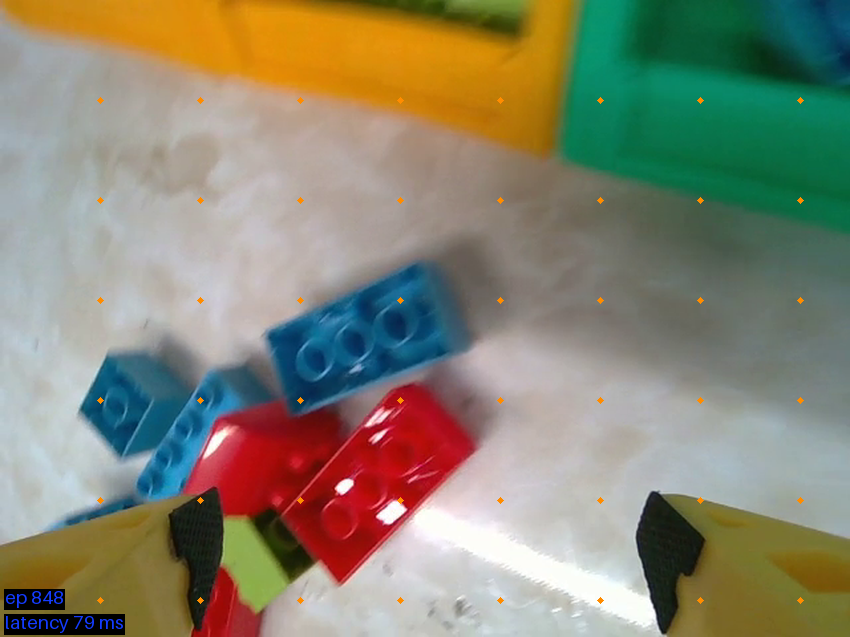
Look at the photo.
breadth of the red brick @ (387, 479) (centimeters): 3.1
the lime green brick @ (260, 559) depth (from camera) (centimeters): 17.5
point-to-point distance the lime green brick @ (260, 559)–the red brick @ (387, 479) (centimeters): 5.3
